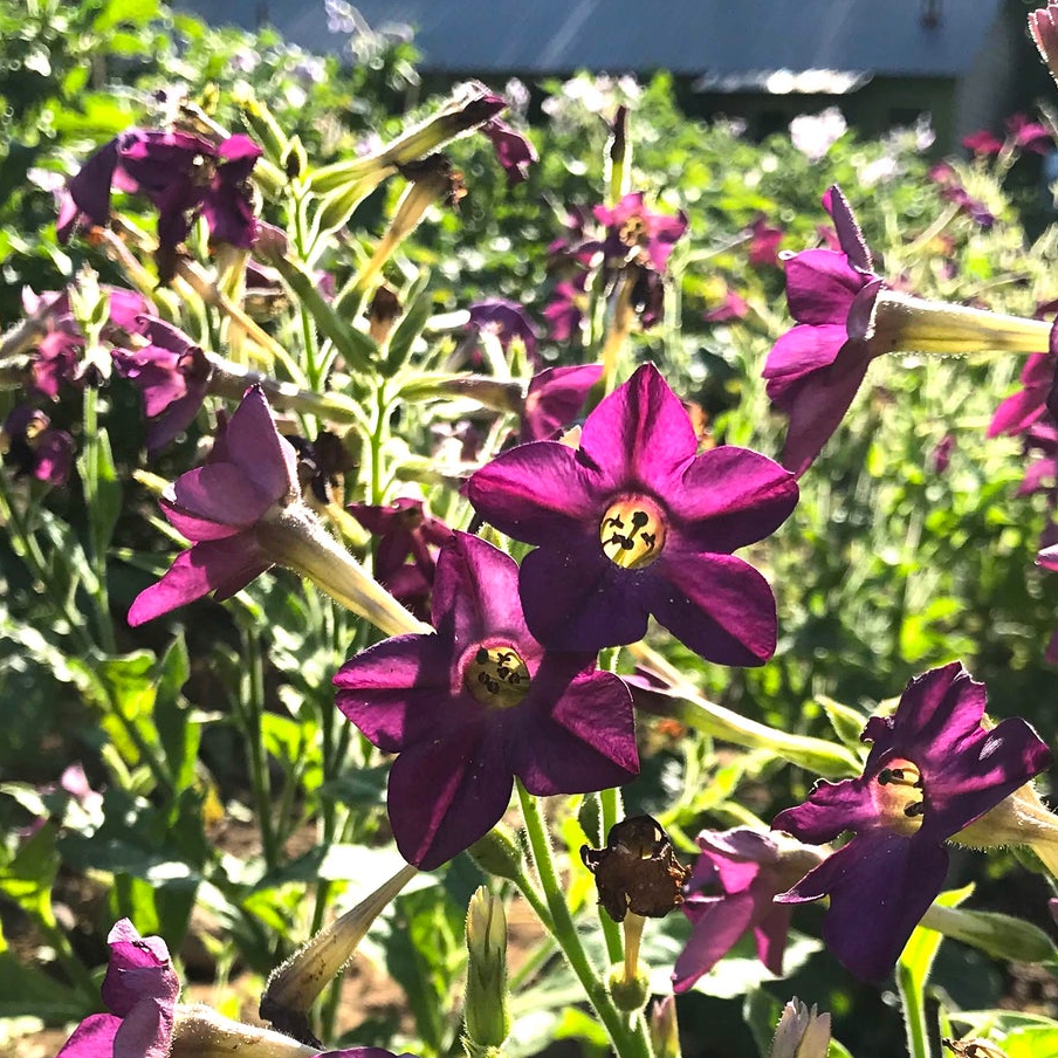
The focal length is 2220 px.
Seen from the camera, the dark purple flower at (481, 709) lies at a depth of 37 centimeters.
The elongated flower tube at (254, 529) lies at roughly 40 centimeters from the camera.
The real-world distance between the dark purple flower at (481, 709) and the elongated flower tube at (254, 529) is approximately 6 centimeters.
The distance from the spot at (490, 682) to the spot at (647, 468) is 5 centimeters.
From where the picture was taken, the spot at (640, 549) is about 38 centimeters away.
